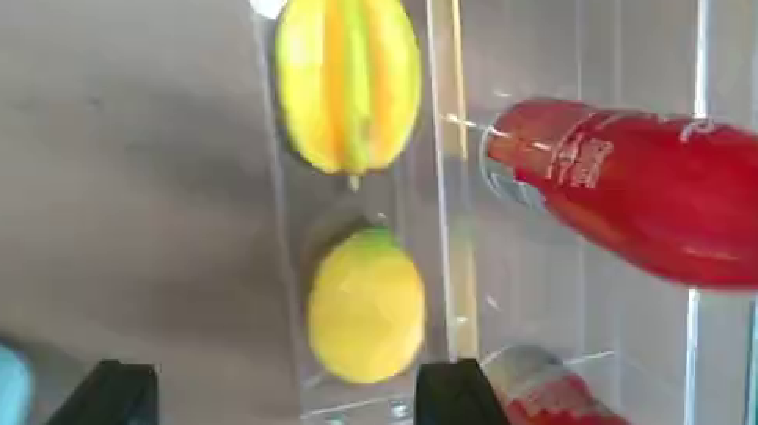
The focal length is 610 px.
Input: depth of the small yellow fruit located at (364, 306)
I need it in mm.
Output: Roughly 315 millimeters.
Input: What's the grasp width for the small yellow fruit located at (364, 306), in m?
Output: It measures about 0.063 meters.
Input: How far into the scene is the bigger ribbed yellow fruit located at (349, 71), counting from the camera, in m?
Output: Roughly 0.277 meters from the viewpoint.
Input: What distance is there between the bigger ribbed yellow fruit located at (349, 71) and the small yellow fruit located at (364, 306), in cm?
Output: I'd say 12.1 centimeters.
